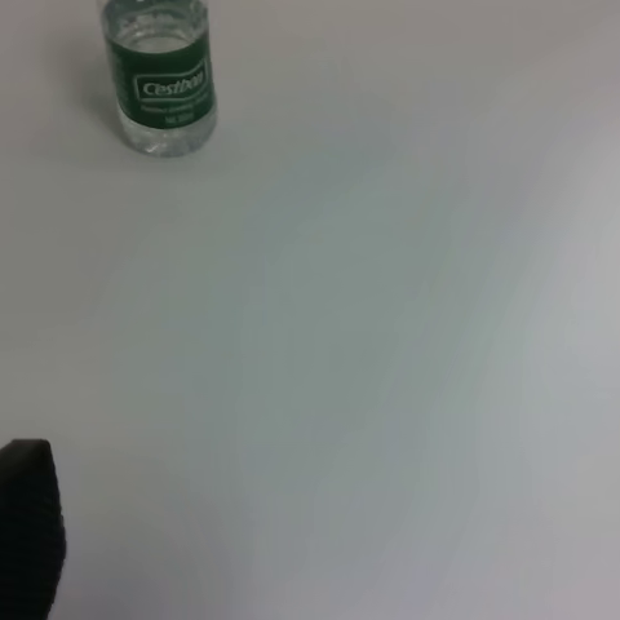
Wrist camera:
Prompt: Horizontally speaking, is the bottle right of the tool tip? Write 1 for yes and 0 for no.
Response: 0

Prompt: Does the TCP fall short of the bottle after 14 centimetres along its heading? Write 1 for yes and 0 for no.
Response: 1

